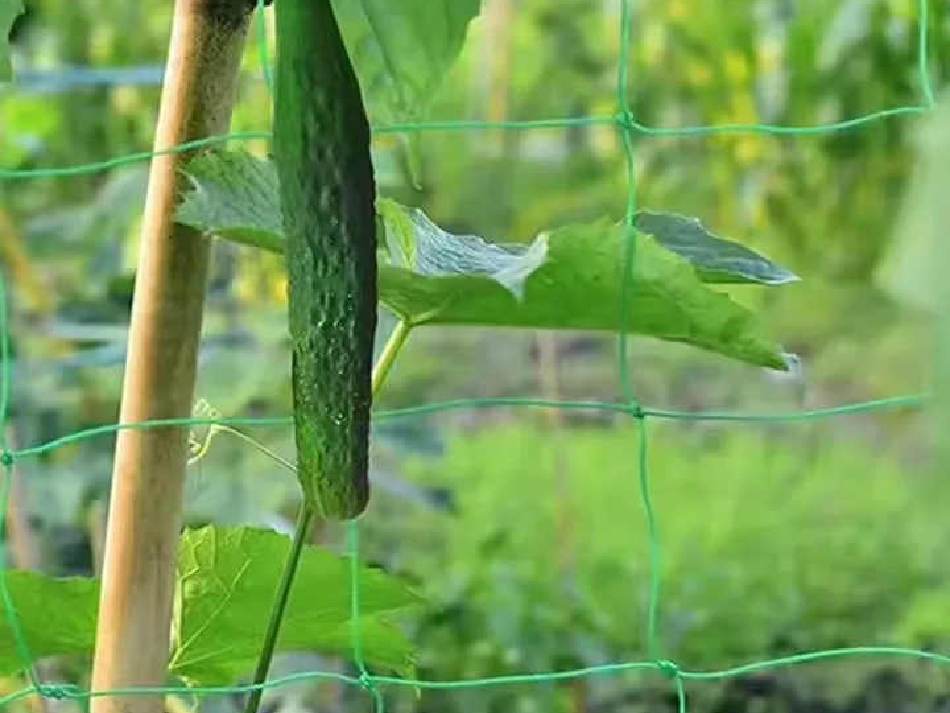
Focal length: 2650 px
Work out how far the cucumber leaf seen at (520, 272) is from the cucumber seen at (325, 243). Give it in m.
0.071 metres or so.

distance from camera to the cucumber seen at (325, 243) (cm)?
It's 94.0 centimetres away.

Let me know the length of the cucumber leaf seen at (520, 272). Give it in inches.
Estimated 9.0 inches.

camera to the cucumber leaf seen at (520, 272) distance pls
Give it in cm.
93.0 centimetres or so.

